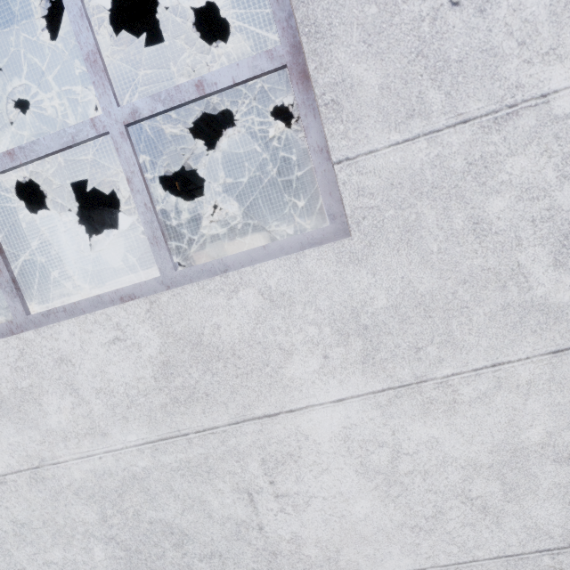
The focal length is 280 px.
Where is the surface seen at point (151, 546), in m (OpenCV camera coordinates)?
(-0.97, 1.91, 2.08)

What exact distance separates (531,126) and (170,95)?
1.95 meters

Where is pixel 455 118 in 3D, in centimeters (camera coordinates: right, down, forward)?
(89, -87, 148)

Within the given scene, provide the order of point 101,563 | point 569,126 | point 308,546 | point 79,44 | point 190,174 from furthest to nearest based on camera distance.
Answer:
point 190,174, point 101,563, point 308,546, point 79,44, point 569,126

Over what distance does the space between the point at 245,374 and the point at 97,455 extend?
1.25m

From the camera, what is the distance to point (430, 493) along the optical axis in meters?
1.84

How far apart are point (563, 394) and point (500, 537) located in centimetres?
105

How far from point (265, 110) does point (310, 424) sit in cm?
856

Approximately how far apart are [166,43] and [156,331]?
15.2ft

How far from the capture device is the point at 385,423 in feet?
5.87

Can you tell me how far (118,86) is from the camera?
4895 millimetres

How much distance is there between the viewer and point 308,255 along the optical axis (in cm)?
166

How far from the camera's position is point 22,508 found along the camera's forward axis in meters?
2.12

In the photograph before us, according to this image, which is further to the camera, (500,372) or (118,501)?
(118,501)

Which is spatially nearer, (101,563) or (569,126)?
(569,126)

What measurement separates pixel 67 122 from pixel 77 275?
13.9 ft

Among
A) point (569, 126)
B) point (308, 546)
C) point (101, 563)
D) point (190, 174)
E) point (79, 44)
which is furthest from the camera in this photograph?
point (190, 174)

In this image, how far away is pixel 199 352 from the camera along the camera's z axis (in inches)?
71.2

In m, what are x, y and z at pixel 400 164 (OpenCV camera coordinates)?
(0.62, -0.65, 1.54)

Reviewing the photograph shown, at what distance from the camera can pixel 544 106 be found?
1.44m

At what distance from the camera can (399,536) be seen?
1911mm

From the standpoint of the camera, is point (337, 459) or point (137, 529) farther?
point (137, 529)

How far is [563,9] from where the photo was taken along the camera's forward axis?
1372 mm
